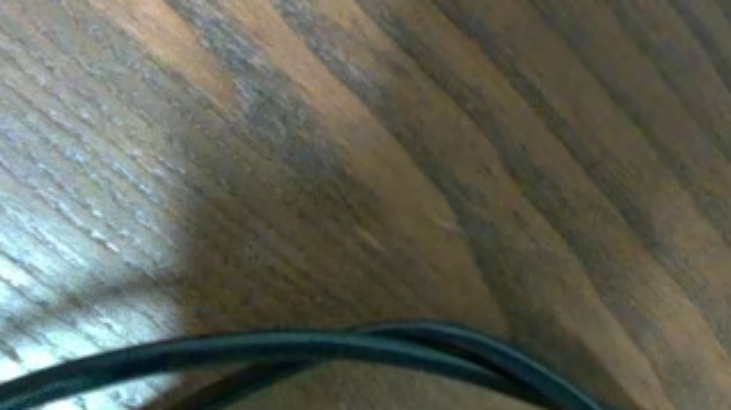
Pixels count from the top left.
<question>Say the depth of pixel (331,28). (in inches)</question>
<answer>5.0 inches</answer>
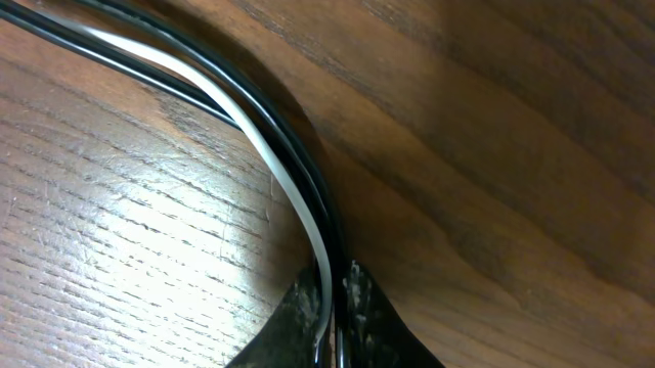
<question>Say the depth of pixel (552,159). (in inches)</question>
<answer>3.6 inches</answer>
